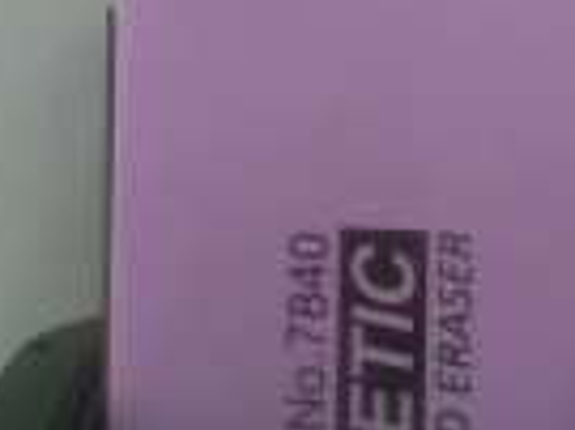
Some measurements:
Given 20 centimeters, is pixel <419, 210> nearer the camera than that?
Yes.
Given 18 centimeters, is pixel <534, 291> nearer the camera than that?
Yes.
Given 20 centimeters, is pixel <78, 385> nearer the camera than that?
Yes.
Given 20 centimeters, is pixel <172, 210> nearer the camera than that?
Yes.
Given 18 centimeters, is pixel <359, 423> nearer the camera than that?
Yes.
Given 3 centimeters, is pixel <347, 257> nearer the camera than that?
No.
